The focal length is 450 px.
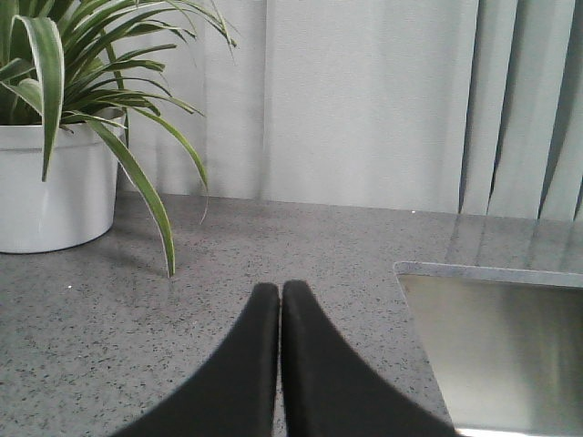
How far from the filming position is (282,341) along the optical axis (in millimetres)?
97

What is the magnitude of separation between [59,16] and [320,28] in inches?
12.10

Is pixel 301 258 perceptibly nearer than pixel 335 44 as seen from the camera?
Yes

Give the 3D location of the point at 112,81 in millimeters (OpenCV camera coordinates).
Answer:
(-206, -149, 553)

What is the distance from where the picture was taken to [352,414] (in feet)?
0.206

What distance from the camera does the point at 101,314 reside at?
0.365 m

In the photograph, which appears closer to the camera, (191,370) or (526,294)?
(191,370)

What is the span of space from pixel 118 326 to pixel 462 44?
521 mm

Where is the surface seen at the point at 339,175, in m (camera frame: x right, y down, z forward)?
(0.085, -0.039, 0.651)

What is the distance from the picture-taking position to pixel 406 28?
585 mm

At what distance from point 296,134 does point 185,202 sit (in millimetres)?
186

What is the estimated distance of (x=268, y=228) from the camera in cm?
56.3

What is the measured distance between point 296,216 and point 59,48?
0.362 metres

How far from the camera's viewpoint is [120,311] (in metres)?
0.371

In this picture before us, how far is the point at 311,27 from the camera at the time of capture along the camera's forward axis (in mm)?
589

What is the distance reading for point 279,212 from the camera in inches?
24.42

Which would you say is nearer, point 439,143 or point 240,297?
point 240,297

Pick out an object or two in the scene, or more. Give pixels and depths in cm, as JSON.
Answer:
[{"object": "green plant", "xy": [50, 91], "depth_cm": 31.1}]
